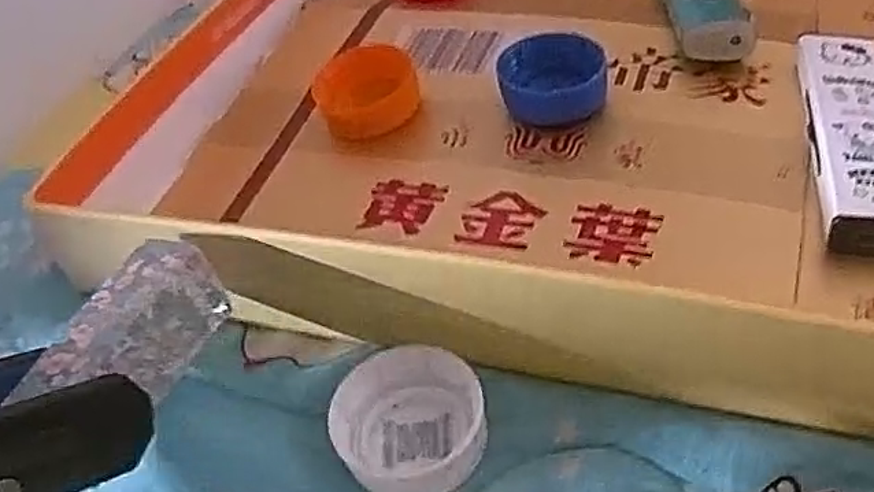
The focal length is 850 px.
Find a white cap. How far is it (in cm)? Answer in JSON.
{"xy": [408, 420], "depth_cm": 16.6}
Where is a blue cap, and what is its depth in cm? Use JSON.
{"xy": [552, 77], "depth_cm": 22.6}
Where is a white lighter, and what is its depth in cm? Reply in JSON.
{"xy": [860, 145], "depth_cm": 19.0}
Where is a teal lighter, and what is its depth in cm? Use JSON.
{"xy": [700, 2], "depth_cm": 23.2}
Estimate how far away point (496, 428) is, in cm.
17.0
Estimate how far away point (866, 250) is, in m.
0.183
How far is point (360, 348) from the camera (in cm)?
18.6
